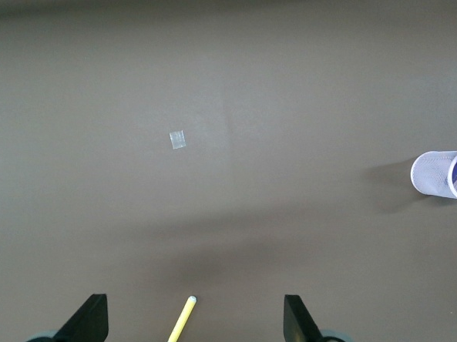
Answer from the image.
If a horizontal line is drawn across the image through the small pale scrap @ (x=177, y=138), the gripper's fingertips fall below it.
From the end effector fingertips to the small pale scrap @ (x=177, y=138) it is 410 mm.
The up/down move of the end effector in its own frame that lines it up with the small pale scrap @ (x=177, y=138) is 119 mm up.
